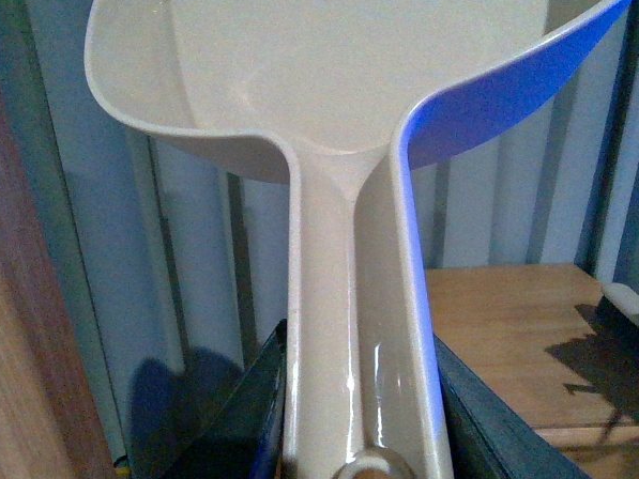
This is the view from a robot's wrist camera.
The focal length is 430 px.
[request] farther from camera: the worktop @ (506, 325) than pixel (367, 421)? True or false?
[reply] True
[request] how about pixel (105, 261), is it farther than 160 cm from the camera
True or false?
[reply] False
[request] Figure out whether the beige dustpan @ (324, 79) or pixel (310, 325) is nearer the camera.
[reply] Closer: pixel (310, 325)
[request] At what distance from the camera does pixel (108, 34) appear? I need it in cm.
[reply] About 18.9 cm.
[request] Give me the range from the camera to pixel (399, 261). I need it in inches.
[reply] Pixel (399, 261) sits about 3.3 in away.
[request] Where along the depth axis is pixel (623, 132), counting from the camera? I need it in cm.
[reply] 71.0 cm from the camera.
